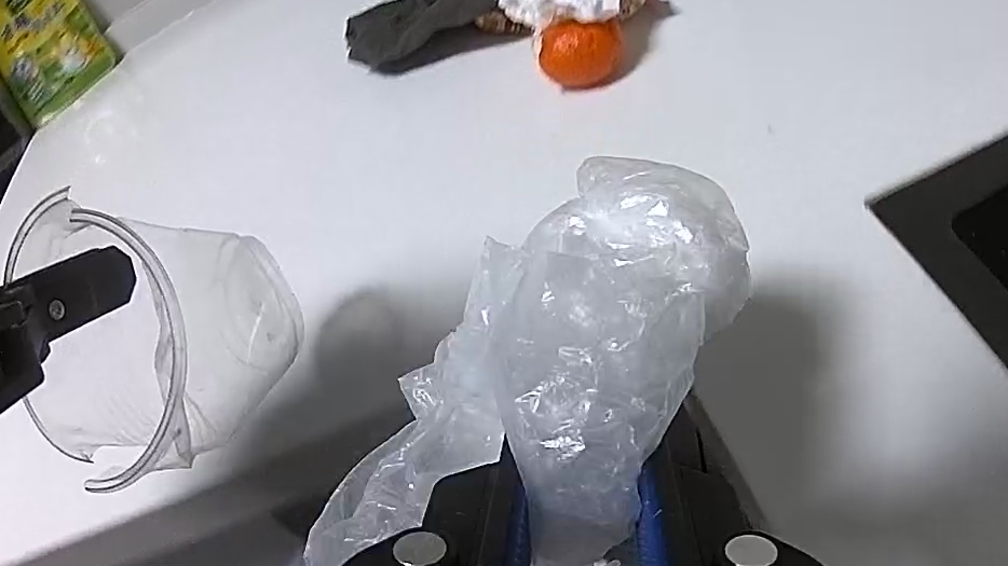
Question: For a two-finger grasp, how wide is the orange at [580, 54]?
Answer: Close to 0.041 meters.

Question: How far is the orange at [580, 54] from me, looking through this camera?
Answer: The camera is 0.304 meters from the orange at [580, 54].

